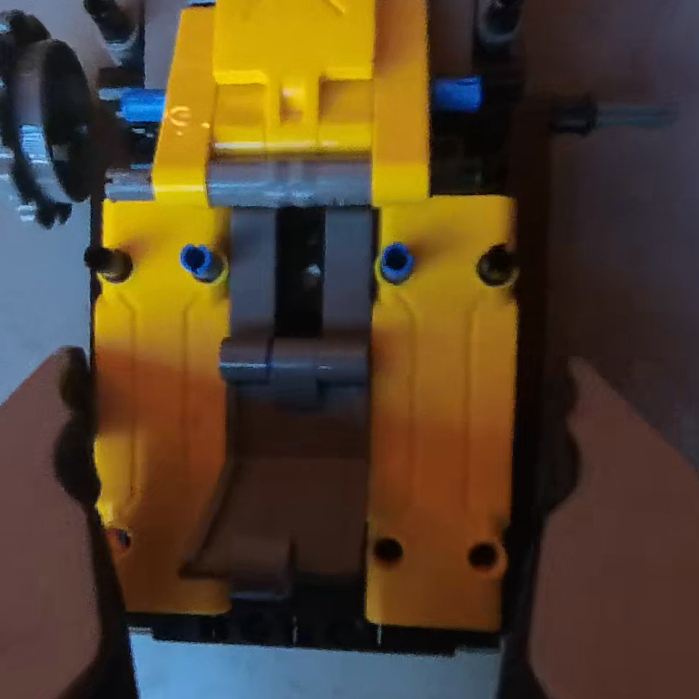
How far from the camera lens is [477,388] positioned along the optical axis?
123 millimetres

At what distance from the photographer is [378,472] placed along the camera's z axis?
122 mm

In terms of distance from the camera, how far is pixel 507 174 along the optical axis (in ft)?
0.45

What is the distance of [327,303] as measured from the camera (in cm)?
12.5

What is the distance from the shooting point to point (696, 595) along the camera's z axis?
0.08 m

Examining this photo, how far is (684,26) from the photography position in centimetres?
16.4
